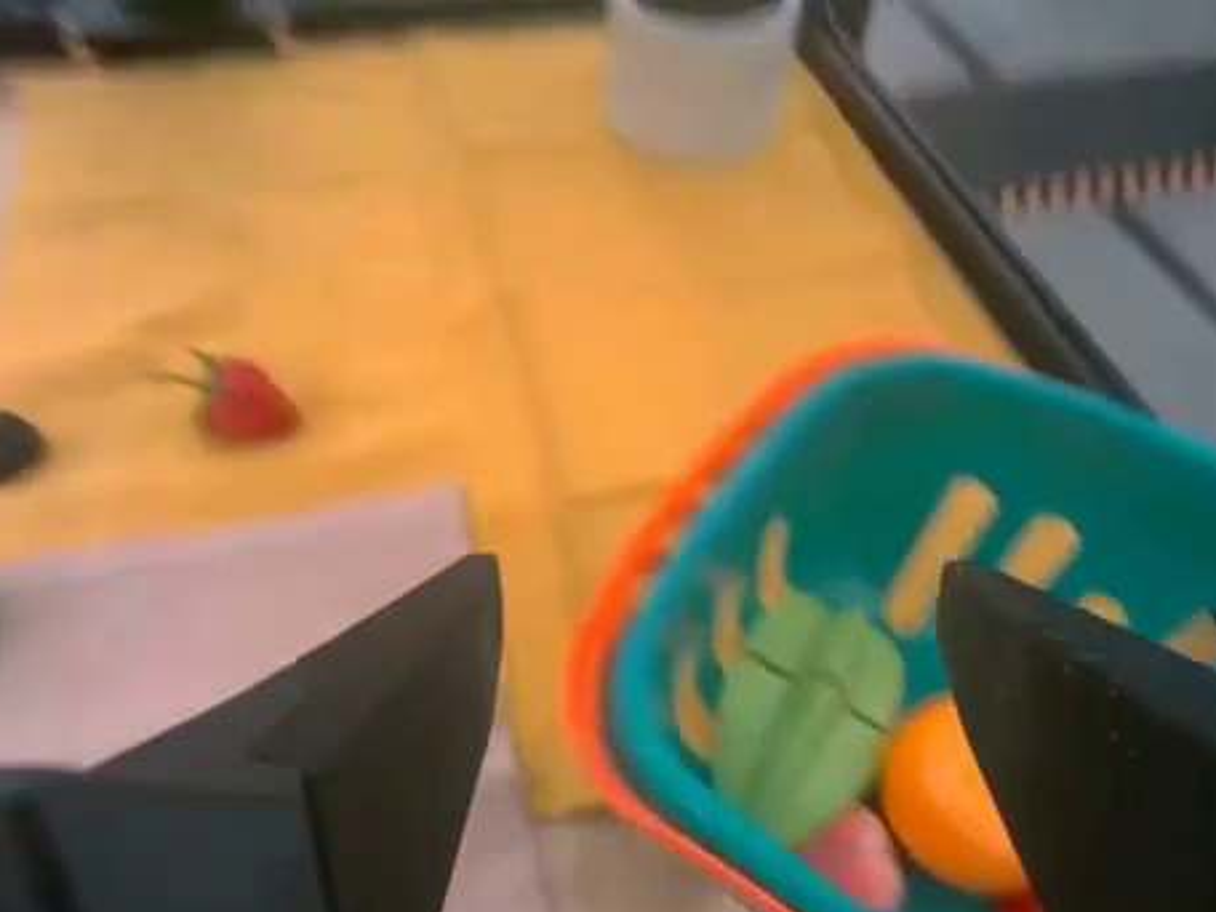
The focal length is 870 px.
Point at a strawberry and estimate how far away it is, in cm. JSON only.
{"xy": [249, 414], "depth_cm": 32.8}
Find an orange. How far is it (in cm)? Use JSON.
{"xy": [937, 801], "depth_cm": 23.3}
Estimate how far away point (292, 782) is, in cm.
6.1
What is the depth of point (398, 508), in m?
0.32
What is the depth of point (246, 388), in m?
0.33
